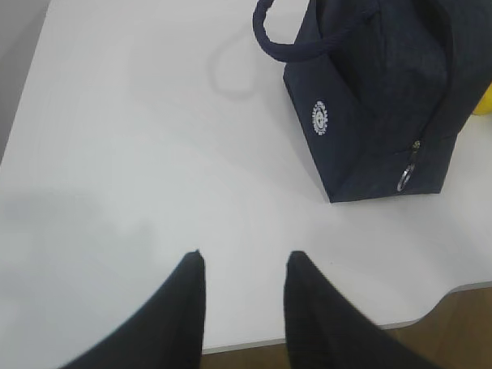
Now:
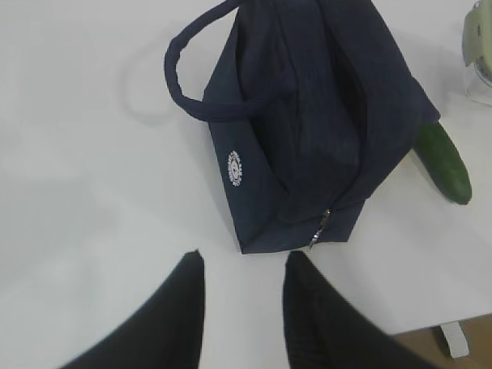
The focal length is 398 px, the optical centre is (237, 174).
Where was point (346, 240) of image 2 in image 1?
[438, 191]
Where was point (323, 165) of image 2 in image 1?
[410, 79]
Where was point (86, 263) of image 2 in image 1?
[186, 208]
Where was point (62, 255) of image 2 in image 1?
[165, 201]
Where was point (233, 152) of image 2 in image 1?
[318, 103]
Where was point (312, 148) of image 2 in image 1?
[398, 62]
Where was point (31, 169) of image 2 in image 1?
[138, 135]
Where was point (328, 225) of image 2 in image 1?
[419, 163]
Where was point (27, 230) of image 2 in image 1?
[136, 181]
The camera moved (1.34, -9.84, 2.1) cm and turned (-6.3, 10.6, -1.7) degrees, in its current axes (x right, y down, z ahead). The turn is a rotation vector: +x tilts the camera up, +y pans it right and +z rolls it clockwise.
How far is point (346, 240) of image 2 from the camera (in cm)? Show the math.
In image 1: (438, 191)
Lens distortion: small
Corrected for the turn = (438, 191) rotated by (6.3, -10.6, 1.7) degrees = (353, 152)
Parallax in y = 152 − 240 = -88 px
Pixels from centre = 152 − 174 = -22 px
Depth = (focal length × move down − pixels from centre × move ahead) / parallax = (398 × (-9.84) − (-22) × 2.1) / (-88) = (-3916.32 − (-46.2)) / (-88) = -3870.12 / (-88) = 44.0 cm
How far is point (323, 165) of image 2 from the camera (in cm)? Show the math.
In image 1: (410, 79)
Lens distortion: small
Corrected for the turn = (410, 79) rotated by (6.3, -10.6, 1.7) degrees = (335, 43)
Parallax in y = 43 − 165 = -122 px
Pixels from centre = 43 − 174 = -131 px
Depth = (focal length × move down − pixels from centre × move ahead) / parallax = (398 × (-9.84) − (-131) × 2.1) / (-122) = (-3916.32 − (-275.1)) / (-122) = -3641.22 / (-122) = 29.8 cm
